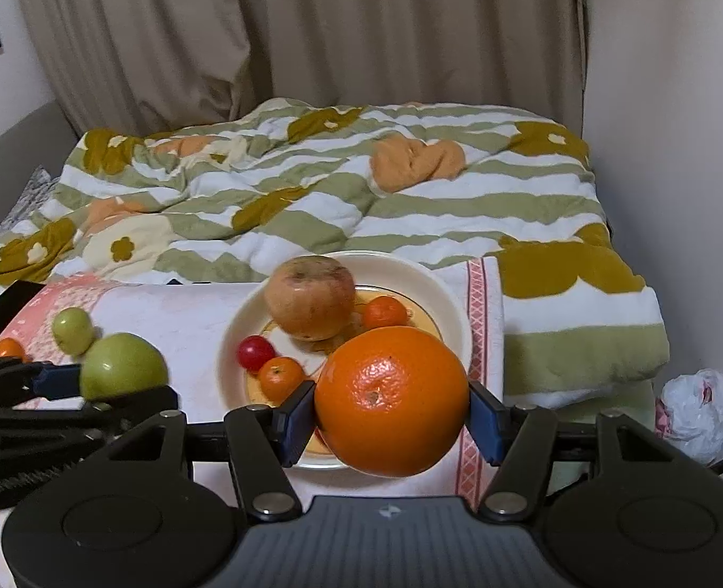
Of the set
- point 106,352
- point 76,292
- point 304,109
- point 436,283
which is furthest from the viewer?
point 304,109

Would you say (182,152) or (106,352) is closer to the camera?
(106,352)

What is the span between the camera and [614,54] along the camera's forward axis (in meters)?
0.733

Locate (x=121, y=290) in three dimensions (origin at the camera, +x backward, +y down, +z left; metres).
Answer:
(-0.452, -0.004, 0.316)

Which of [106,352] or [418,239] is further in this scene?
[418,239]

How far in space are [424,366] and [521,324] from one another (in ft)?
1.251

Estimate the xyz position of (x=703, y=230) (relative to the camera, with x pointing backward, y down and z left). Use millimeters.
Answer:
(-505, -116, -606)

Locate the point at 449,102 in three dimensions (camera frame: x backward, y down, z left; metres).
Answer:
(-1.282, -0.689, -0.309)

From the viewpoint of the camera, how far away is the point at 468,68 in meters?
1.180

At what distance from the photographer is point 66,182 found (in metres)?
1.038

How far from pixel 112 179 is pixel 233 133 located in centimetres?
42.9

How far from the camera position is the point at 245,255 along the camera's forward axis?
2.253 ft

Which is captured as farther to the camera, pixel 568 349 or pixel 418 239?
pixel 418 239

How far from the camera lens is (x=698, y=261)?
1.728 feet

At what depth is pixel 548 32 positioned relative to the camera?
99.1 centimetres

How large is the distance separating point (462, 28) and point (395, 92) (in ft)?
1.128

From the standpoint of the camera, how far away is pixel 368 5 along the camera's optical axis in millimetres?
1067

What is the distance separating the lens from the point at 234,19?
3.421 feet

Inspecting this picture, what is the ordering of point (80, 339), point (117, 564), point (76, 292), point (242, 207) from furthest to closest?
point (242, 207) > point (76, 292) > point (80, 339) > point (117, 564)

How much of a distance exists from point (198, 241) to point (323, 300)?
636 millimetres

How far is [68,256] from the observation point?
0.901 metres

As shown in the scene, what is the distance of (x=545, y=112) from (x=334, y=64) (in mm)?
785

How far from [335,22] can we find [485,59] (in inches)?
21.08
